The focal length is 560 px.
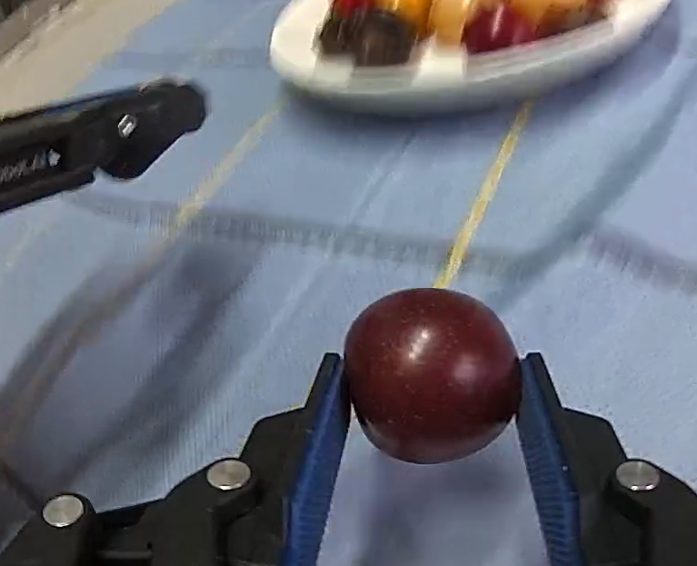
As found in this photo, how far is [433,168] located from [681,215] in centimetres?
11.3

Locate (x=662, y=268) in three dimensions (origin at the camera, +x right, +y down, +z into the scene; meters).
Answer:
(0.108, -0.003, 0.172)

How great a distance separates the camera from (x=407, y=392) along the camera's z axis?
107 millimetres

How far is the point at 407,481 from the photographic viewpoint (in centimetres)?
16.3

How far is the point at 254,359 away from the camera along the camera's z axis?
0.217m

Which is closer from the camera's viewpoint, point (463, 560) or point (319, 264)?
point (463, 560)

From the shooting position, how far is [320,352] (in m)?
0.208

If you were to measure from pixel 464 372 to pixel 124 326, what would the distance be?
0.667 ft

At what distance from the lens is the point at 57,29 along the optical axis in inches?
47.56

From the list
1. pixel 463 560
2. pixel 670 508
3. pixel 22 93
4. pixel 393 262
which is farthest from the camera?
pixel 22 93

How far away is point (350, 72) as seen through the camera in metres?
0.319

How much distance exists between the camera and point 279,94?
35.5 cm

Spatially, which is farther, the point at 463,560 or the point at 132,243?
the point at 132,243

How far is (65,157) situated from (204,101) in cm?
7.6

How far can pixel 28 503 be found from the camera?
21.0 cm

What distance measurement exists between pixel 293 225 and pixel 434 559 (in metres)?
0.164

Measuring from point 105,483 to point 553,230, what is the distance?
0.675 feet

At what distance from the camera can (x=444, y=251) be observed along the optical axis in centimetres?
21.6

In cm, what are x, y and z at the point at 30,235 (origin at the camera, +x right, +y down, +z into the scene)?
(-24.0, -2.9, 37.0)

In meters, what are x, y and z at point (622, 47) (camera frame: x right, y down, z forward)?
(0.131, -0.113, 0.228)

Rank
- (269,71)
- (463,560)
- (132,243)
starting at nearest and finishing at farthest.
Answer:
(463,560) → (132,243) → (269,71)

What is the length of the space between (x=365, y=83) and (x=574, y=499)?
21.8 centimetres

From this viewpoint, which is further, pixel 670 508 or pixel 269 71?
pixel 269 71
